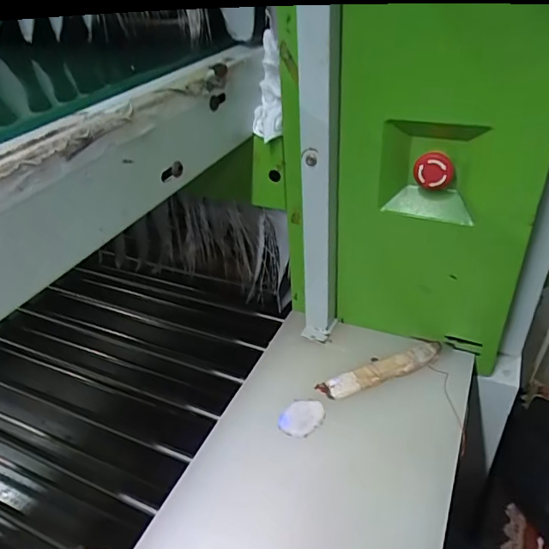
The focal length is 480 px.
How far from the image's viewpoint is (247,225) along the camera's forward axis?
0.630 metres

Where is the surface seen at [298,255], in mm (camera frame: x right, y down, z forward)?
(29, -24, 597)

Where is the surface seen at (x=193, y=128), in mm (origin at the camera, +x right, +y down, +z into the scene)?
(-72, -130, 426)

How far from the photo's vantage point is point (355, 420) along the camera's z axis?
50.1 centimetres

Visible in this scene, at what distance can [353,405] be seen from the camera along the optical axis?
51.6cm

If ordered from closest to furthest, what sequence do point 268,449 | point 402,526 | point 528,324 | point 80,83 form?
point 402,526 < point 268,449 < point 528,324 < point 80,83

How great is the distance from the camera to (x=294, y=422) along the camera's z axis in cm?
49.9

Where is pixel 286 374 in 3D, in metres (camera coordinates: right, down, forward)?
(0.014, 0.116, 0.560)

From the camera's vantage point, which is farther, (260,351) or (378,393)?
(260,351)

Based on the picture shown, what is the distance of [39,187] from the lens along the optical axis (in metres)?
0.297

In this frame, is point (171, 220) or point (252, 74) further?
point (171, 220)

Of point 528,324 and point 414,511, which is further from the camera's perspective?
point 528,324

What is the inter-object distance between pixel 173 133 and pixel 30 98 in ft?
1.271

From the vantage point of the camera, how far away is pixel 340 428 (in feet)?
1.616

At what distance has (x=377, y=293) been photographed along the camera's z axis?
23.10 inches

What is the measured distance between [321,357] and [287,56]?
0.338 m

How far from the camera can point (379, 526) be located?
432 millimetres

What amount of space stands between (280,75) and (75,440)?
0.668 metres

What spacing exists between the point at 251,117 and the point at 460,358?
1.193 ft

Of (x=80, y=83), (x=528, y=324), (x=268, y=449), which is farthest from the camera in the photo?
(x=80, y=83)

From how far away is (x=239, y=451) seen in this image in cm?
48.1

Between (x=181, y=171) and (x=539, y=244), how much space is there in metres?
0.374

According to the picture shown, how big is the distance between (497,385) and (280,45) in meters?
0.459
